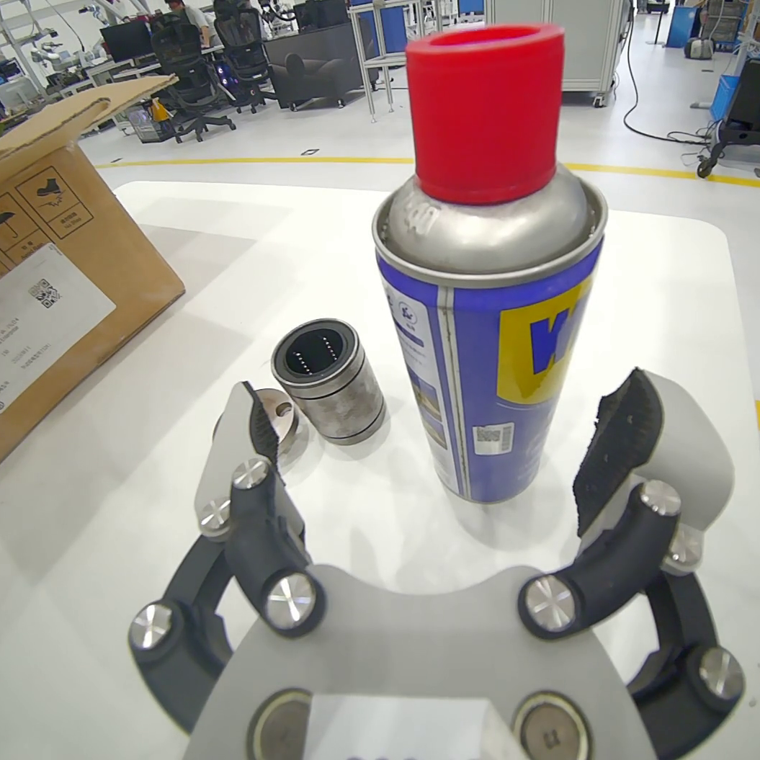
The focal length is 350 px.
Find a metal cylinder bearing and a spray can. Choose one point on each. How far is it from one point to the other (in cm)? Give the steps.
Metal cylinder bearing: at (328, 386), depth: about 18.3 cm
Spray can: at (492, 315), depth: about 8.2 cm
Gap in the image plane: about 7.2 cm
Depth gap = 18.3 - 8.2 = 10.1 cm
Total distance = sqrt(gap in the image plane^2 + depth gap^2) = sqrt(7.2^2 + 10.1^2) = 12.4 cm
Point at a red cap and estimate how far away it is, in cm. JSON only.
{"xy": [483, 114], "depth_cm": 6.5}
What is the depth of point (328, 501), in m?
0.21
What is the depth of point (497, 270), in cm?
7.7
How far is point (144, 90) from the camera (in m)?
0.29
